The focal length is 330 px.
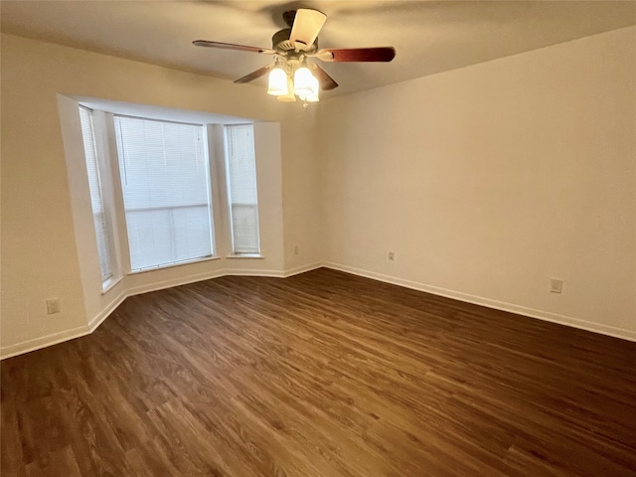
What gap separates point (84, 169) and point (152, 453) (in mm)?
2579

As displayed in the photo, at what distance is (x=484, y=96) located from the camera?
3240mm

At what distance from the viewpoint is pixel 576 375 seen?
228 cm

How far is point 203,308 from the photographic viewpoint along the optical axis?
3.55m

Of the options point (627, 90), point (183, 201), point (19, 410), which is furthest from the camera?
point (183, 201)

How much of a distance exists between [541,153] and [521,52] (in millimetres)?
918

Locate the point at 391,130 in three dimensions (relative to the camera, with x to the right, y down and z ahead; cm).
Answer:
(89, -131, 402)

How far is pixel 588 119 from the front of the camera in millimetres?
2719

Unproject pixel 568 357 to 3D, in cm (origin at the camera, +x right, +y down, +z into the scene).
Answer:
(190, 90, 250)

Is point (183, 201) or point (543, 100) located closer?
point (543, 100)

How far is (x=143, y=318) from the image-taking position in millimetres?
3320

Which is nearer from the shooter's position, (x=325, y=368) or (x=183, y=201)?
(x=325, y=368)

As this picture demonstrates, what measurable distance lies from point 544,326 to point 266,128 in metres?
3.76

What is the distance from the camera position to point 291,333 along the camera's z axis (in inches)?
117

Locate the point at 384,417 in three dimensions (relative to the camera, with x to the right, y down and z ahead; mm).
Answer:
(381, 1035, 1907)

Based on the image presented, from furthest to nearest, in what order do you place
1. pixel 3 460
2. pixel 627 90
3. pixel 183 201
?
pixel 183 201 > pixel 627 90 > pixel 3 460

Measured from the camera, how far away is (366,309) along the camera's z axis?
349cm

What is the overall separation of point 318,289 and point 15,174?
3.04 meters

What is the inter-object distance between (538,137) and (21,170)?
4.31 m

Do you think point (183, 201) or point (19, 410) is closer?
point (19, 410)

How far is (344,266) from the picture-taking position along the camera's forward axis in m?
4.89

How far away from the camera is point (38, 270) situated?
2.71 meters

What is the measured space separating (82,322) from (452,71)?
14.2 ft
